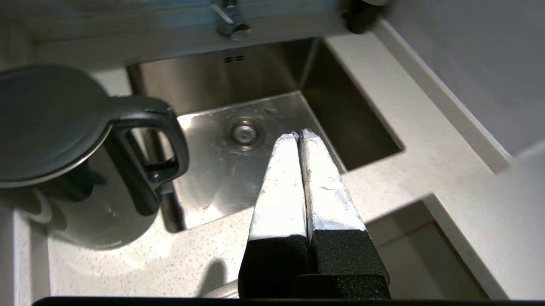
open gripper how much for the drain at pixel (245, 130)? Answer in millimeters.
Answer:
About 99 mm.
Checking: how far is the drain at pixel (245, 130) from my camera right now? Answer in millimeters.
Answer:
About 812 mm.
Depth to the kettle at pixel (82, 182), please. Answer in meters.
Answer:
About 0.247 m.
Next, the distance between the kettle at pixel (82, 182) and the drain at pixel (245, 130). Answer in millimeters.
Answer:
About 581 mm.
